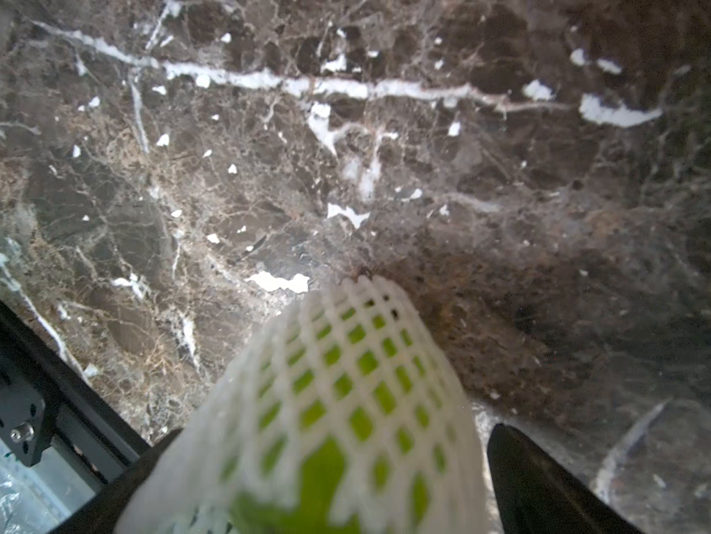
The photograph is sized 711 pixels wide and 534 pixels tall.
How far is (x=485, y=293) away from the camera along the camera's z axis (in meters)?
0.12

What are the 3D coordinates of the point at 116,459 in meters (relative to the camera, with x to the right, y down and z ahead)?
(-0.162, 0.122, 0.190)

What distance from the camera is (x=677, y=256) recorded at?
99 millimetres

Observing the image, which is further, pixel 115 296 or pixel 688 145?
pixel 115 296

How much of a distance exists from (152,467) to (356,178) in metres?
0.11

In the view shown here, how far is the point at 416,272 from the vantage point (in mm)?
122

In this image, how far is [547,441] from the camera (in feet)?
0.38

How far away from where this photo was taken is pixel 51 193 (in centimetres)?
18.0

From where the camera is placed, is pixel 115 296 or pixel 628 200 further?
pixel 115 296

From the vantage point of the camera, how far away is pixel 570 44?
101 millimetres

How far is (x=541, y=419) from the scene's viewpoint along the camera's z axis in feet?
0.38

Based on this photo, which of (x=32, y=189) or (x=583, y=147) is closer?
(x=583, y=147)

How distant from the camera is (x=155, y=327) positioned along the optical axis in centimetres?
16.7

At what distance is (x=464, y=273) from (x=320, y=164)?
7.2 cm

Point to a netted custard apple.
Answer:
(332, 370)

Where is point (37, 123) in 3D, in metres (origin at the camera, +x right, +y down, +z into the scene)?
(-0.199, -0.083, 0.177)

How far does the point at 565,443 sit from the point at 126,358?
230 mm

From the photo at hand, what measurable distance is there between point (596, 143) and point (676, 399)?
0.08 metres
